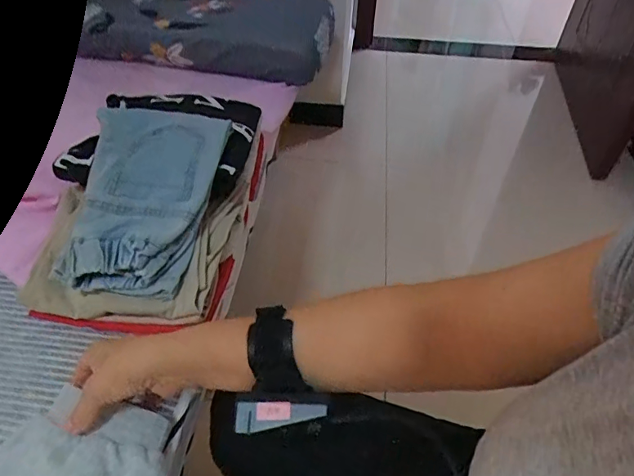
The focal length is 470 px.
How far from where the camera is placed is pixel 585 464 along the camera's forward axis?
0.682ft

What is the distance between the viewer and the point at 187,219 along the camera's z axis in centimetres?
50.4

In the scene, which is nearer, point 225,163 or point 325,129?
point 225,163

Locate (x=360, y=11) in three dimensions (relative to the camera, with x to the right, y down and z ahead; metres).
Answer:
(0.188, -0.975, 2.025)

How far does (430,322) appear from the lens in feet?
1.04

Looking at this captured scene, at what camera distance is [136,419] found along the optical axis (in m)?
0.41

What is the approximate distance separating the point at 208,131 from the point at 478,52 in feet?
6.32

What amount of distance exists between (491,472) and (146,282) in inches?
13.92

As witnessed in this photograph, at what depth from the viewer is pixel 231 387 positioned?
0.37 meters

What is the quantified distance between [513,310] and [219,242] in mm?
344

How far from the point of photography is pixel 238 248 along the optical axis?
59.6cm

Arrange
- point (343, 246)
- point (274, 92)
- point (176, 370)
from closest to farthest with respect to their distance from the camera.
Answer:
point (176, 370) < point (274, 92) < point (343, 246)

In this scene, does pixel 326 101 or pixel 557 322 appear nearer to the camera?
pixel 557 322

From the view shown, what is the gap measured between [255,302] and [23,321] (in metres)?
1.09

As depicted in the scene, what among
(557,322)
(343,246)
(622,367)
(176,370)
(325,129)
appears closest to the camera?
(622,367)

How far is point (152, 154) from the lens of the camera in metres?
0.55

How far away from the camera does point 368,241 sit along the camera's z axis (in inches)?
57.81

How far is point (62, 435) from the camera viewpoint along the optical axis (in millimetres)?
388

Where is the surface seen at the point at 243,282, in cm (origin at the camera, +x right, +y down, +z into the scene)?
(-24.5, 14.9, 158.2)

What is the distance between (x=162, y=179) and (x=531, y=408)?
1.426ft

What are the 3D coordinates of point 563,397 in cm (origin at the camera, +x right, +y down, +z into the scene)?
(12.4, 8.0, 23.7)

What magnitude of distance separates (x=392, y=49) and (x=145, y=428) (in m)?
2.28

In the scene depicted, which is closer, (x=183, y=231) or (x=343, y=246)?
(x=183, y=231)
